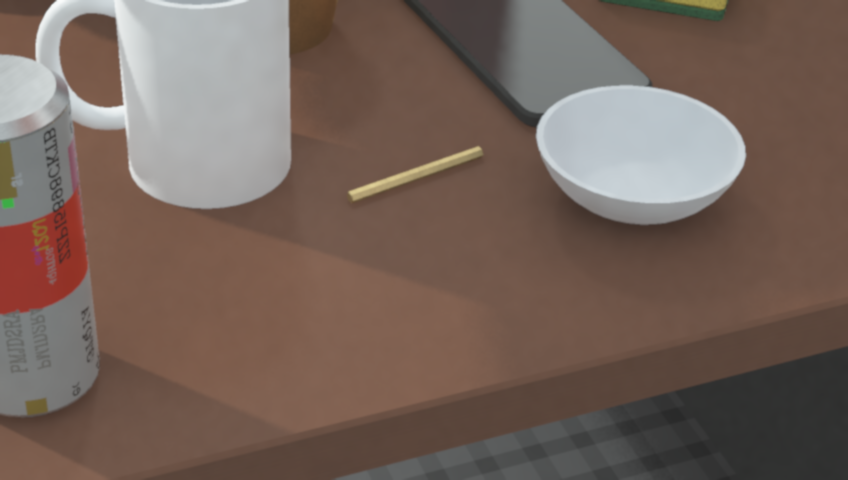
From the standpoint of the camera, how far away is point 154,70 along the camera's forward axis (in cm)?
70.0

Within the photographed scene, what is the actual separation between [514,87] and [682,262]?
14.4 cm

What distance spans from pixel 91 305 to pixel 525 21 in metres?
0.33

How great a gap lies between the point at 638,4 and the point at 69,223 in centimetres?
41.1

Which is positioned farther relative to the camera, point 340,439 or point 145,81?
point 145,81

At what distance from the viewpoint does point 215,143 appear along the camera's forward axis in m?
0.72

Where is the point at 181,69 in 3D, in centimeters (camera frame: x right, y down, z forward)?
(-10.2, -7.2, 69.6)

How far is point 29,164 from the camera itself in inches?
22.02

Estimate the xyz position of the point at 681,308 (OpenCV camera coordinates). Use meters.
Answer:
(0.109, 0.029, 0.696)

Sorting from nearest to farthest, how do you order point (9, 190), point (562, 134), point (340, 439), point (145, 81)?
point (9, 190), point (340, 439), point (145, 81), point (562, 134)

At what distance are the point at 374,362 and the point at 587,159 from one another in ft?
0.56

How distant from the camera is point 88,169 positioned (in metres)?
0.76

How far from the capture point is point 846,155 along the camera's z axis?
2.598 ft

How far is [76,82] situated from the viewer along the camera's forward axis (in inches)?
32.23

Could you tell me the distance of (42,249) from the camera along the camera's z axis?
22.92 inches

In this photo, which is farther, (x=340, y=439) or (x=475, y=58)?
(x=475, y=58)

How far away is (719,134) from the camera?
75.9cm

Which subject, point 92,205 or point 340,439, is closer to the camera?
point 340,439

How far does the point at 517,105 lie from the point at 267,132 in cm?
13.7

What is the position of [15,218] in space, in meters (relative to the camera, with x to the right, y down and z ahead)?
(-0.141, -0.007, 0.569)

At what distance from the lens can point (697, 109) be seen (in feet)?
2.52

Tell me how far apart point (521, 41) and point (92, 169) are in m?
0.23

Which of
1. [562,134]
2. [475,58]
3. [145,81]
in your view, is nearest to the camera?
[145,81]
